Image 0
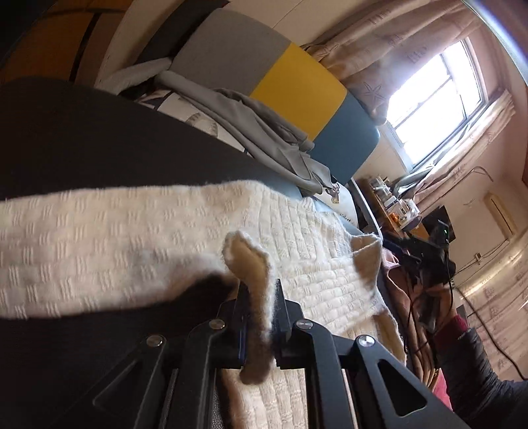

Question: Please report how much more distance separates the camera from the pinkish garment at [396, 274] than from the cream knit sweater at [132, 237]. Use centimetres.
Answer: approximately 40 centimetres

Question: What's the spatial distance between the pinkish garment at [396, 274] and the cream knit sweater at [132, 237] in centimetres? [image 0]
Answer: approximately 71 centimetres

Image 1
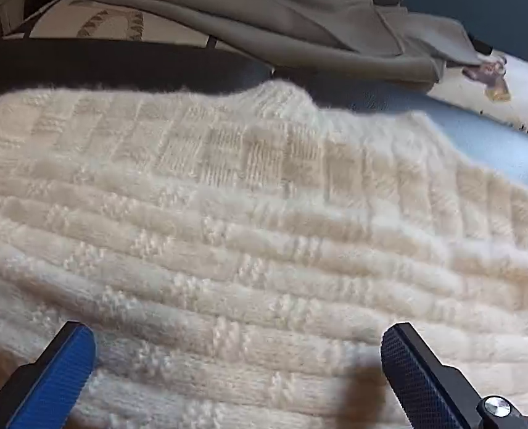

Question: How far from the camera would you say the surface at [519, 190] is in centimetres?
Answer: approximately 20 centimetres

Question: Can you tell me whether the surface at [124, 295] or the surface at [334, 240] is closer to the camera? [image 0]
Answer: the surface at [124, 295]

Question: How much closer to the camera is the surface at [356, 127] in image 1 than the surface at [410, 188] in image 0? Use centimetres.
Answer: 123 centimetres

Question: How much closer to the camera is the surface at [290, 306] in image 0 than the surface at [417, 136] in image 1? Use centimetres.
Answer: 12 centimetres

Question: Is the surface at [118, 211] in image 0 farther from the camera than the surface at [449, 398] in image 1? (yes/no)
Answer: yes

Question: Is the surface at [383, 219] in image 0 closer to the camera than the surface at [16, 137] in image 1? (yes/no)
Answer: no

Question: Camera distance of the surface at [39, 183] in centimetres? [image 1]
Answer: approximately 15 centimetres

